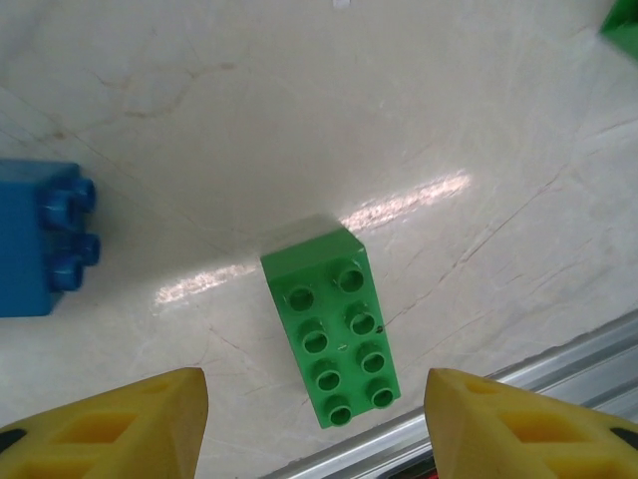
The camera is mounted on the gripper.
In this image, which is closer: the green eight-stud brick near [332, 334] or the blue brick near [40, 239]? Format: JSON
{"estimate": "blue brick"}
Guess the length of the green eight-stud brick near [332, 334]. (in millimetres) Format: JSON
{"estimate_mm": 65}
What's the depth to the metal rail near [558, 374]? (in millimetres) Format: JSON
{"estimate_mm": 187}
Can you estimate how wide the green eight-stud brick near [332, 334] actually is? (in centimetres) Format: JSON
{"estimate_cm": 3.2}
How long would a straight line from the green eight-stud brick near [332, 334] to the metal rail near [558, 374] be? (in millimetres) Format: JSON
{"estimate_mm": 131}
